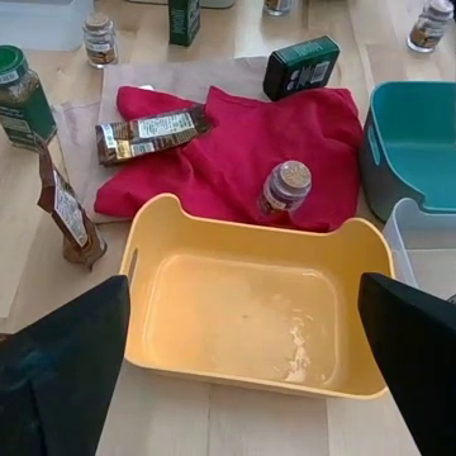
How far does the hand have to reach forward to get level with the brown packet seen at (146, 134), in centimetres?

Roughly 36.1 centimetres.

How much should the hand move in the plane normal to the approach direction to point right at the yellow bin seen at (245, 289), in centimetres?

3.0 centimetres to the right, then 13.5 centimetres down.

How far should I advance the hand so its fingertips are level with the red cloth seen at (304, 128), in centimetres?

Roughly 38.3 centimetres.

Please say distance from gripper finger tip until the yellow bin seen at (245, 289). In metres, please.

Roughly 0.284 metres.

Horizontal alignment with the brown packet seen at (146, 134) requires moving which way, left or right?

Left.

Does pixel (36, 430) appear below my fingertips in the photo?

Yes.

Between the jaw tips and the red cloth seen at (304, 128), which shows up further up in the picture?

The red cloth seen at (304, 128).

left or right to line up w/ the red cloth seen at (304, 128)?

Right.

